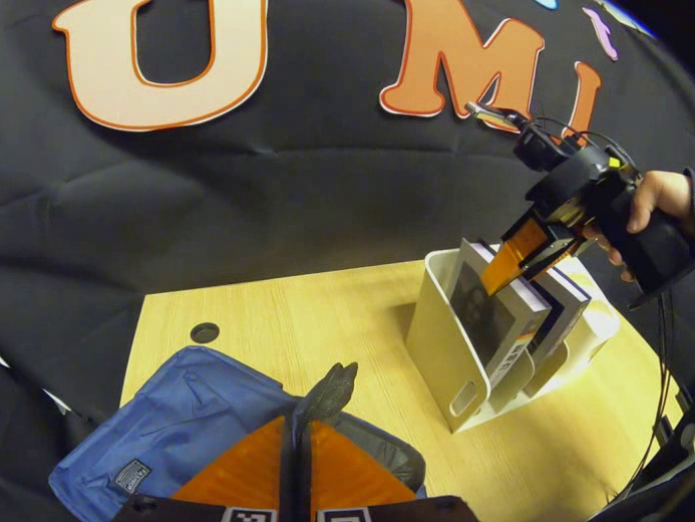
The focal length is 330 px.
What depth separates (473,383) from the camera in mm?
366

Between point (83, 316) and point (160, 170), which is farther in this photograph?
point (83, 316)

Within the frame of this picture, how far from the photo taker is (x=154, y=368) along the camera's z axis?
460 millimetres

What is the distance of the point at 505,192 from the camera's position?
0.675 meters

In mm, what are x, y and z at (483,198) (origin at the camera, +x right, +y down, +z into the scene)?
(313, -163, 671)

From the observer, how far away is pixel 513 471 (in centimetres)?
33.3

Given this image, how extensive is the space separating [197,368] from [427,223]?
1.810 ft

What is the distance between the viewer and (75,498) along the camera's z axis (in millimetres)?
137

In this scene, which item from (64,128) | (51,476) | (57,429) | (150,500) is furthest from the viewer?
(57,429)

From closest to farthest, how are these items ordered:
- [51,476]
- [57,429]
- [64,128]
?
[51,476]
[64,128]
[57,429]

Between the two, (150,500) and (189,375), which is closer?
(150,500)

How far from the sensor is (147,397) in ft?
0.958

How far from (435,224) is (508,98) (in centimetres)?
35.7

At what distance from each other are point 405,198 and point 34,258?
28.72 inches

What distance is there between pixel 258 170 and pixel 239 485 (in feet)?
1.625

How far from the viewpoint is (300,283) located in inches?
27.17

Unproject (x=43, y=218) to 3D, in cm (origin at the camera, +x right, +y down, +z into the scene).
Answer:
(-50.0, -10.2, 35.5)

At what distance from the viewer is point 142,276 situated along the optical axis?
56.2cm

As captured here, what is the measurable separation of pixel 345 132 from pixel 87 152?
1.346 feet

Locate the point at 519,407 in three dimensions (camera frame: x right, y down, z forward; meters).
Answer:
(0.309, 0.262, 0.436)

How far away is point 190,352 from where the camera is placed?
14.11 inches

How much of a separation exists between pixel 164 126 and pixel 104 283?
0.395m

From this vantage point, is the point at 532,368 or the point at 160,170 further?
the point at 160,170
